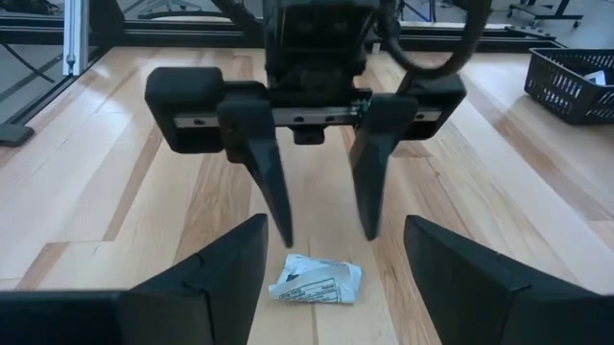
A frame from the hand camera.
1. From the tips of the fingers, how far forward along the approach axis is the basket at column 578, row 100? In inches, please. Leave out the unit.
9.6
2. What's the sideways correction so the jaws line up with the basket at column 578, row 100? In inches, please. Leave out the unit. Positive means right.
11.0
